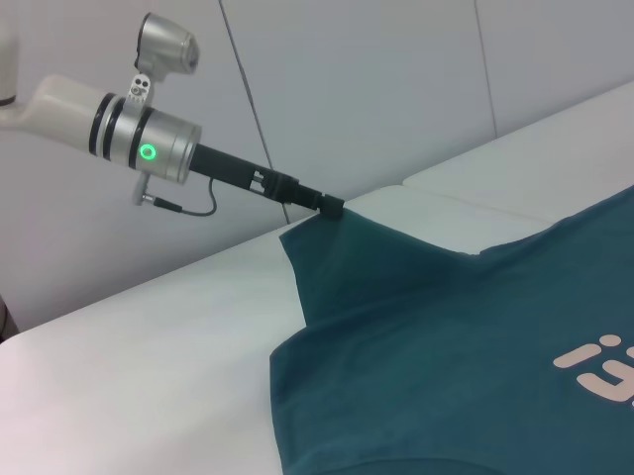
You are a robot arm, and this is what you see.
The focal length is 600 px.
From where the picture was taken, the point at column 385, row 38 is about 89.1 cm away.
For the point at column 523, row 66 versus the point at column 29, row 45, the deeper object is the point at column 523, row 66.
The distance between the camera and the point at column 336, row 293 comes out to 58.0 cm.
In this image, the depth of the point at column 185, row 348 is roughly 60.2 cm.
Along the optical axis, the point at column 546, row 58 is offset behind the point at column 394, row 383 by 56.4 cm.
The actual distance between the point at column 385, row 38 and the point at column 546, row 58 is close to 30.4 cm.
